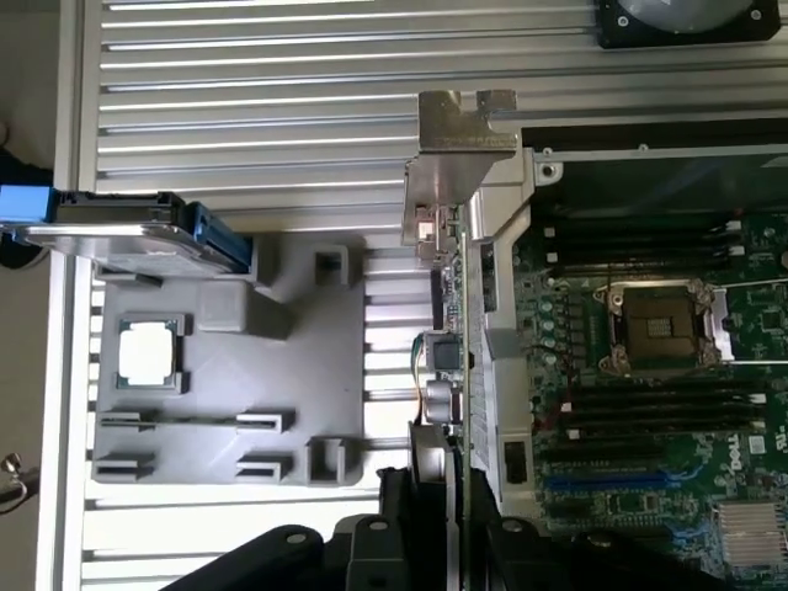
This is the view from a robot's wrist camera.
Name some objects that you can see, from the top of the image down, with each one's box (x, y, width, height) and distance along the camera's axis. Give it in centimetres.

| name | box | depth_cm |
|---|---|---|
| hard drive | [0, 186, 251, 91] | 27.0 |
| green motherboard | [513, 212, 275, 377] | 38.5 |
| gray plastic tray | [94, 235, 270, 251] | 40.0 |
| CPU processor | [115, 313, 75, 82] | 38.9 |

